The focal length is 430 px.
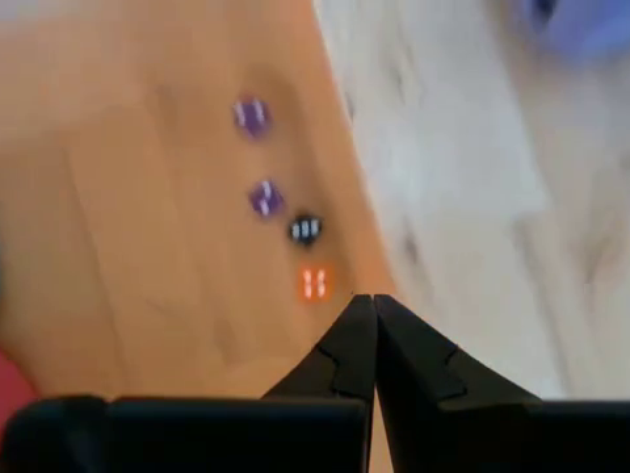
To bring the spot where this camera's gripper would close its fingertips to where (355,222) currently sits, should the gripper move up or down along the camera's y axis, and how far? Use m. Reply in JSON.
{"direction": "up", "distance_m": 0.025}

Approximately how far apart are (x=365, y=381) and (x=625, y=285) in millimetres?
208

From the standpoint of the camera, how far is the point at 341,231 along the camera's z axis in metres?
0.208

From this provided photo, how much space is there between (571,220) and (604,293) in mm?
40

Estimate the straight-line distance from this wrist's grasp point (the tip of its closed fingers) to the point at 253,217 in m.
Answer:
0.112

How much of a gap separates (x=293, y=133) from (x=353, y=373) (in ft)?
0.533

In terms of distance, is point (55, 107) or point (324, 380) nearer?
point (324, 380)

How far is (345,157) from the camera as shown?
0.210 m

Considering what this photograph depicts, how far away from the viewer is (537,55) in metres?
0.211

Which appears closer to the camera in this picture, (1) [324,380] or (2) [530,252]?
(1) [324,380]

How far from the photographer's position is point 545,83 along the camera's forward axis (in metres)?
0.211

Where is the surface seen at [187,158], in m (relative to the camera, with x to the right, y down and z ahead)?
(-0.061, -0.038, 0.208)

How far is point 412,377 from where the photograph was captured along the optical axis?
0.218 ft

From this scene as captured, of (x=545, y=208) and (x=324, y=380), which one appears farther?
(x=545, y=208)

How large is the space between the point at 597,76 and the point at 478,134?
2.76 inches

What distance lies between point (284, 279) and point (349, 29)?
0.420ft

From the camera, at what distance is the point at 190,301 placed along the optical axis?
20.6cm

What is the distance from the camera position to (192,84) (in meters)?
0.210

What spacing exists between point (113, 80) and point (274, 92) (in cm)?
7.9

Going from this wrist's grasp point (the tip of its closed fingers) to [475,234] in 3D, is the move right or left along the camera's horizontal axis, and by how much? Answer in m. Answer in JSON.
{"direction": "right", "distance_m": 0.065}

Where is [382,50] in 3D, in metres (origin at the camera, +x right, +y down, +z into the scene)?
(0.034, -0.093, 0.212)

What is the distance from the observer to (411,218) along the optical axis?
20.9 centimetres

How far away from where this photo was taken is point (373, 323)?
85 millimetres

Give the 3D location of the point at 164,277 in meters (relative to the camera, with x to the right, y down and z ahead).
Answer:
(-0.072, 0.020, 0.206)

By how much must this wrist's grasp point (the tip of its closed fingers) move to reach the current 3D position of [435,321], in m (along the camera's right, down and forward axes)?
(0.044, 0.023, 0.098)
